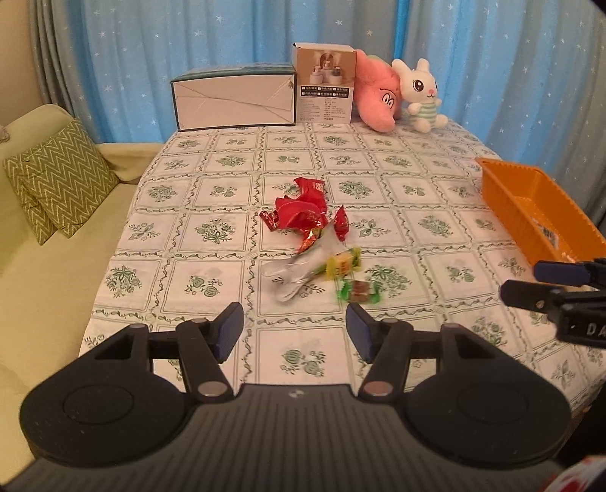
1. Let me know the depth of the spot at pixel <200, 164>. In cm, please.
Approximately 47cm.
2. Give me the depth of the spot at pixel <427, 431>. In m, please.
Approximately 0.04m.
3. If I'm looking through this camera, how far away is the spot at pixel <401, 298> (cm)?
Approximately 29cm.
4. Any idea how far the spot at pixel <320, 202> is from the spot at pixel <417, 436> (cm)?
Approximately 35cm.
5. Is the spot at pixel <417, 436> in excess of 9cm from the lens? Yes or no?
No.
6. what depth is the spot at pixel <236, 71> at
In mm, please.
Approximately 532mm.
